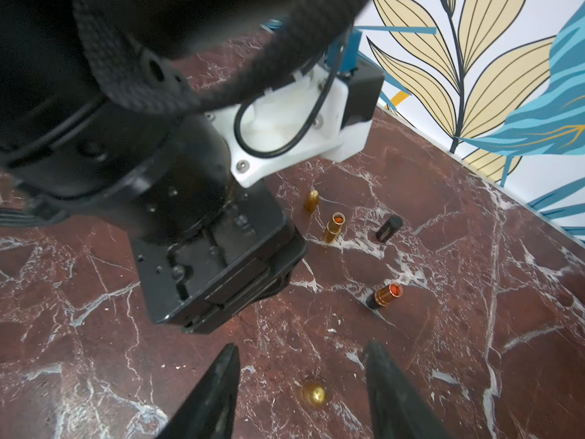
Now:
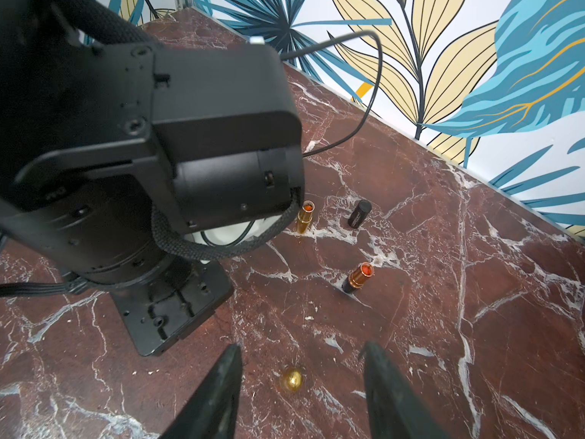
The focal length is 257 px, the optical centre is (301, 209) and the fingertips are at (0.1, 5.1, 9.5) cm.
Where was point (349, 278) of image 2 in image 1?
[375, 295]
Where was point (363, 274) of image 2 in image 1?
[391, 293]
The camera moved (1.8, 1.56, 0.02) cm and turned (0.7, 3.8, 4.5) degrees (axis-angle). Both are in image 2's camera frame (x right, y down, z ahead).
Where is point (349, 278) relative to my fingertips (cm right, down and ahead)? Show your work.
Match in image 1: (375, 295)
Lens distortion: small, but non-square pixels can throw off triangulation
Depth by eye ≈ 32.0 cm
Right of the camera ≈ 6.1 cm
Down from the camera ≈ 8.1 cm
Offset = (right, down, depth) - fingertips = (6.1, 8.1, 32.0) - (0.1, 5.1, 9.5) = (6.0, 3.0, 22.5) cm
If I closed now, would that point be between the fingertips? no
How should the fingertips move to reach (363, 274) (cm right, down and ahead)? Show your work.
Match in image 1: (391, 293)
Lens distortion: small
With the camera's turn undone = (391, 293) rotated by (-0.7, -3.8, -4.5) degrees = (379, 288)
Disparity in x = 379 - 363 = 16 px
Pixels from centre = 379 - 301 = 78 px
Depth = (focal length · move right - pixels from centre · move ahead) / disparity = (257 · 1.8 - 78 · 0.02) / 16 = (462.6 - 1.56) / 16 = 461.04 / 16 = 28.8 cm
Right of the camera ≈ 6.9 cm
Down from the camera ≈ 6.7 cm
Offset = (right, down, depth) - fingertips = (6.9, 6.7, 28.8) - (0.1, 5.1, 9.5) = (6.8, 1.6, 19.3) cm
If I closed now, would that point be between the fingertips? no
